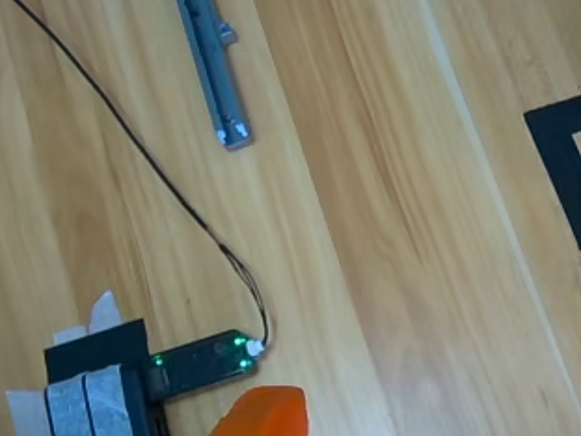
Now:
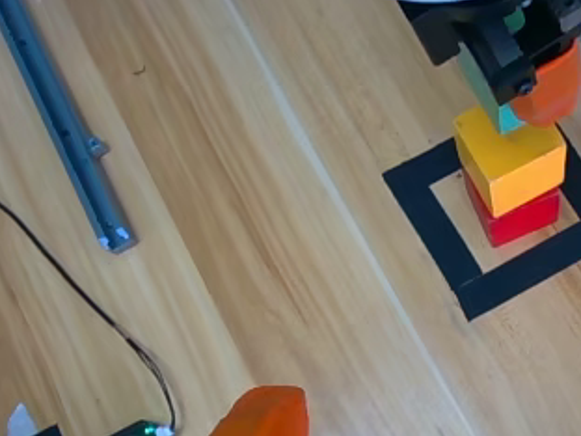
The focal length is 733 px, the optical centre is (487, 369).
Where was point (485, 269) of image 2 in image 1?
out of view
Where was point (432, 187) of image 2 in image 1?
[575, 136]
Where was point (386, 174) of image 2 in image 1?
[528, 114]
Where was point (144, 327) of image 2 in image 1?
[248, 232]
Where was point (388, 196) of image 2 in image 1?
[526, 138]
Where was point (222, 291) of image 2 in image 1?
[335, 209]
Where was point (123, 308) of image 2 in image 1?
[229, 209]
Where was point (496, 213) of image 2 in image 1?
out of view
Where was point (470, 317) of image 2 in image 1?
out of view
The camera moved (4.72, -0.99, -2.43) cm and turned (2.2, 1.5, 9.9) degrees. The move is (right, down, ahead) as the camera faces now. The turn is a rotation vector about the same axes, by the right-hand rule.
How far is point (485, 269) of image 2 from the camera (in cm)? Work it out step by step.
Match in image 1: out of view, so can't triangulate
Depth by eye ≈ 40.8 cm
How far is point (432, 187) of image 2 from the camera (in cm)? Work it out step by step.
Match in image 1: (575, 136)
Lens distortion: small
With the camera's turn undone = (575, 136) rotated by (-2.2, -1.5, -9.9) degrees = (516, 157)
Parallax in x = 516 − 432 = 84 px
Pixels from centre = 516 − 487 = 29 px
Depth = (focal length × move right − pixels from centre × move ahead) / parallax = (733 × 4.72 − 29 × (-2.43)) / 84 = (3459.76 − (-70.47)) / 84 = 3530.23 / 84 = 42.0 cm
